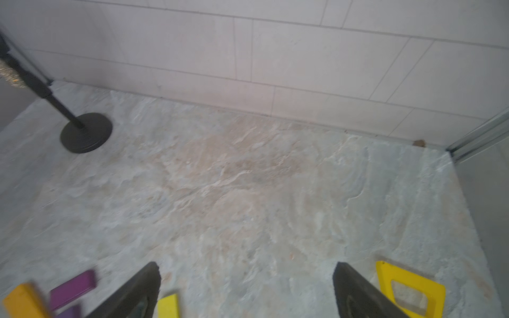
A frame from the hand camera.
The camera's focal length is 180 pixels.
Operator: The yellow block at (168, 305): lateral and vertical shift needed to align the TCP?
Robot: Approximately 4.9 inches to the left and 8.6 inches down.
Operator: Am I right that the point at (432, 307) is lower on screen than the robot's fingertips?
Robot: Yes.
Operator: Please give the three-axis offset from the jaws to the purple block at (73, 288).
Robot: 11.4 inches to the left, 8.1 inches down and 4.5 inches forward.
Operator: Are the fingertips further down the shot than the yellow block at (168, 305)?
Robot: No.
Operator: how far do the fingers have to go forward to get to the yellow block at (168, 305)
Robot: 3.9 inches.
